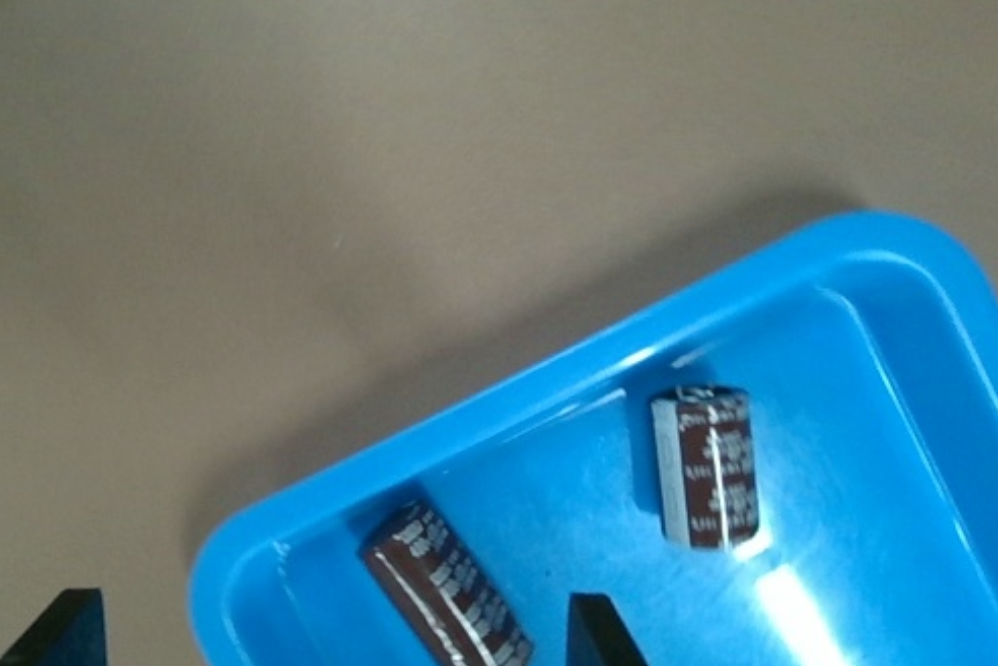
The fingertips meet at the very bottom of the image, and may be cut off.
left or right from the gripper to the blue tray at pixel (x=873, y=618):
Right.
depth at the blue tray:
0.263m.
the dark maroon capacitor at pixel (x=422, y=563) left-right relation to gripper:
Right.
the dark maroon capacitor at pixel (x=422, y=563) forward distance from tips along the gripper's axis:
0.076m.
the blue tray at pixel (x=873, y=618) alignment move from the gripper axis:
Right: 0.175m / down: 0.041m.
